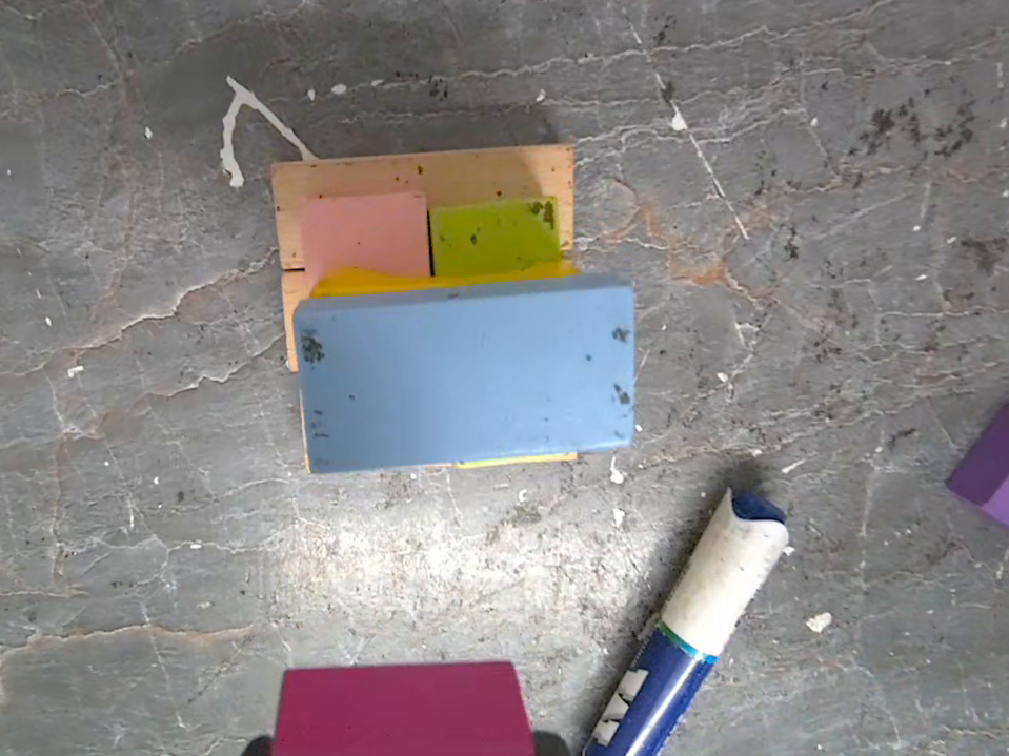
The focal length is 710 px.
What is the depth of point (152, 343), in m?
0.20
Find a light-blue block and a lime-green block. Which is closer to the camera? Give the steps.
Light-blue block: pixel (483, 372), depth ≈ 12.6 cm
Lime-green block: pixel (497, 237), depth ≈ 16.4 cm
Depths: 12.6 < 16.4
Answer: light-blue block
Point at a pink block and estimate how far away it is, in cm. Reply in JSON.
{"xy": [405, 749], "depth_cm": 8.0}
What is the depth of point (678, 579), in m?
0.22
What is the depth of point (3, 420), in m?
0.20
